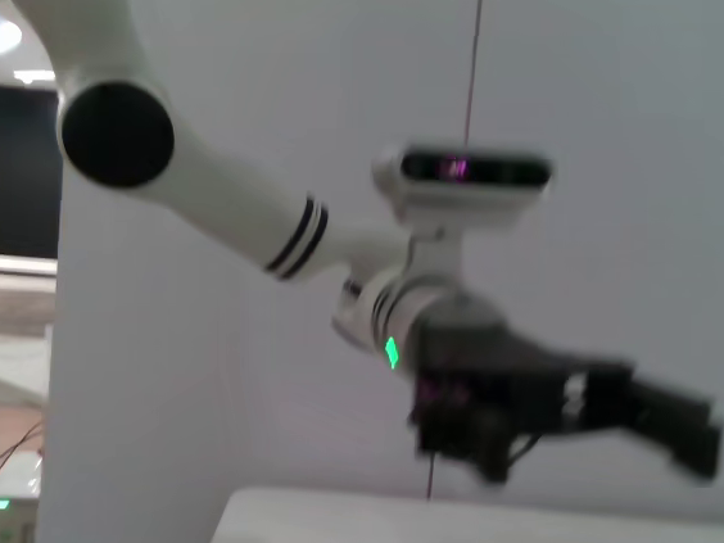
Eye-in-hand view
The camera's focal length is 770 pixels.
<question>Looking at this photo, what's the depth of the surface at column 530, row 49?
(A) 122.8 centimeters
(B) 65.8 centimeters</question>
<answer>B</answer>
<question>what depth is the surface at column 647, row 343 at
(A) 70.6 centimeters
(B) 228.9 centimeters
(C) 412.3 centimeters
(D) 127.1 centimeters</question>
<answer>A</answer>
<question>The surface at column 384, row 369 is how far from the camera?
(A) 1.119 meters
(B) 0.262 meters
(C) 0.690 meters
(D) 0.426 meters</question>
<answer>C</answer>
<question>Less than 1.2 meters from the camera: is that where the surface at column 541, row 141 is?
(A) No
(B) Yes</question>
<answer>B</answer>
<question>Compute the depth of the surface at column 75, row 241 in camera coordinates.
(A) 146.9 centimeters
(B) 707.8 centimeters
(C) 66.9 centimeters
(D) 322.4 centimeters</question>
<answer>C</answer>
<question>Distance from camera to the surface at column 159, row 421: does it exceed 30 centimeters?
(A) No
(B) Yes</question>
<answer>B</answer>
